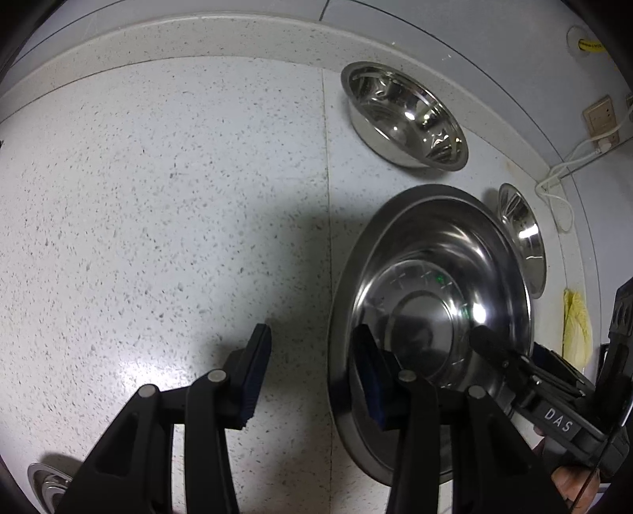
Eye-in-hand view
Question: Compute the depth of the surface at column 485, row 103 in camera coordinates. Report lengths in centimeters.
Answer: I'd estimate 20.3 cm.

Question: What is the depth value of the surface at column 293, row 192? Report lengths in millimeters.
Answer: Roughly 148 mm.

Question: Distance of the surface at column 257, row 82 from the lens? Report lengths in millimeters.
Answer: Somewhere near 160 mm.

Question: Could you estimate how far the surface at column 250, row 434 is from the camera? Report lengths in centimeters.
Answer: Around 11.1 cm.

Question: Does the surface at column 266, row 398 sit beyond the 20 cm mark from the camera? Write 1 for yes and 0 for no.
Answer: 0

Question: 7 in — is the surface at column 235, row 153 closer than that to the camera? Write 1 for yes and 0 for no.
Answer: 1

